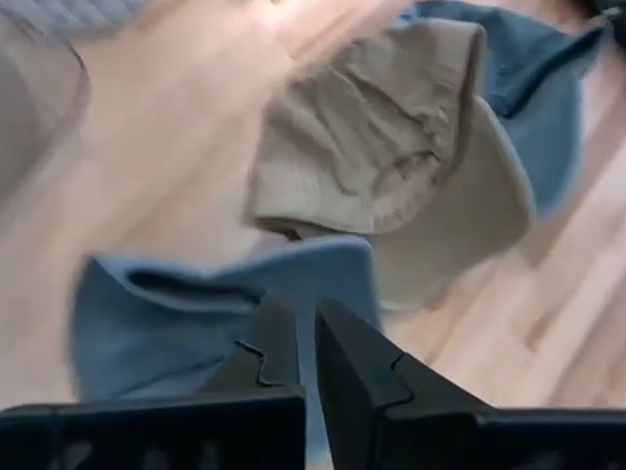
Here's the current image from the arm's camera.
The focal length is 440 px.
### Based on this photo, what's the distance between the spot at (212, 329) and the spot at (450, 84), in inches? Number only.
9.7

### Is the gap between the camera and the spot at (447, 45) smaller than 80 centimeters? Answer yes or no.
yes

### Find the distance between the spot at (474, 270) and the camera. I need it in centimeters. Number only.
44.2

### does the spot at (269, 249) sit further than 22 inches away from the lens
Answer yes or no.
no

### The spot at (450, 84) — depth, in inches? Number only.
12.8

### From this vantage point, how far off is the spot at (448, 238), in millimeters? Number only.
390

